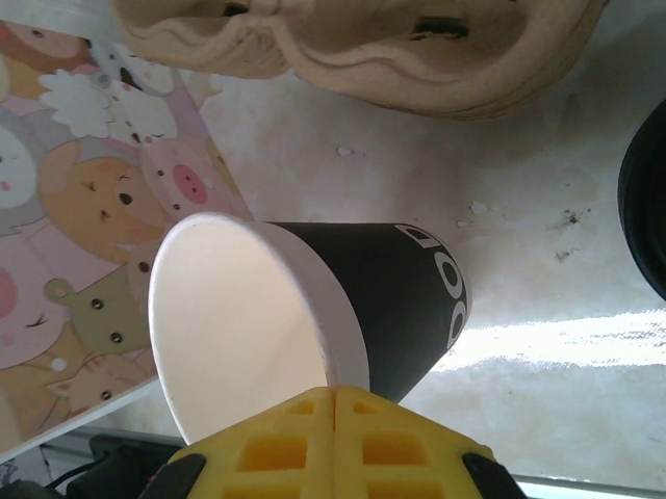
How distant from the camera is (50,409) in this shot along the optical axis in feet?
0.504

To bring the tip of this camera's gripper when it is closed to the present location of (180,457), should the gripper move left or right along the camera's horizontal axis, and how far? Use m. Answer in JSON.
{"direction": "left", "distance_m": 0.024}

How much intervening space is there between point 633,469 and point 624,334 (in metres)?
0.065

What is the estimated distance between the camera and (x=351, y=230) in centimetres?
14.0

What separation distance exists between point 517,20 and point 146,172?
0.658ft

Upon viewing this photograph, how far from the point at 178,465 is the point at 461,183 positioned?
0.585ft

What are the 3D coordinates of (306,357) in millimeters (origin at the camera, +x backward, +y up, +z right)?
(-167, -42, -11)

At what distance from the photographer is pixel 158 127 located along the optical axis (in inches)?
10.19

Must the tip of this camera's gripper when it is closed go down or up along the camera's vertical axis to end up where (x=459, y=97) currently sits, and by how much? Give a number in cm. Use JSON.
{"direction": "up", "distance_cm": 8.0}

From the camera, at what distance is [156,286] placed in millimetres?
139

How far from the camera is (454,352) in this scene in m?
0.222

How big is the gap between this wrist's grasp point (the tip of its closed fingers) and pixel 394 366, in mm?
31

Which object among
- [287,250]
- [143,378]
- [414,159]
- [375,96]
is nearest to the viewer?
[287,250]

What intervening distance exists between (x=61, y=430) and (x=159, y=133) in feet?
0.577

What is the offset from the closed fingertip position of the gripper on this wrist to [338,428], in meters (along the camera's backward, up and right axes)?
(0.022, 0.005, 0.000)

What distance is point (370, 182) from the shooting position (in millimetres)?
229

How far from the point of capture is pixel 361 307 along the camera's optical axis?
0.360ft

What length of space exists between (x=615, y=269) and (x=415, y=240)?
0.295 ft

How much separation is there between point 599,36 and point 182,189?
0.731ft

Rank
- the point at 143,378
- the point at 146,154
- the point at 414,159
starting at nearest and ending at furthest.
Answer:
the point at 143,378 < the point at 414,159 < the point at 146,154

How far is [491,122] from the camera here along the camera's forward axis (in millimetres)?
188

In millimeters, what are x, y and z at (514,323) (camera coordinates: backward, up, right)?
(-201, -35, 90)

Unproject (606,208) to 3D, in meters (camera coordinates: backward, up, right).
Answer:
(-0.170, 0.019, 0.115)

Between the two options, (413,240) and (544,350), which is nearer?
(413,240)

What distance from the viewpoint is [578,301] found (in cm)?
18.4

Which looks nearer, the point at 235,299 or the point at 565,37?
the point at 565,37

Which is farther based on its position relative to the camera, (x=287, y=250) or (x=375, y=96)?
(x=375, y=96)
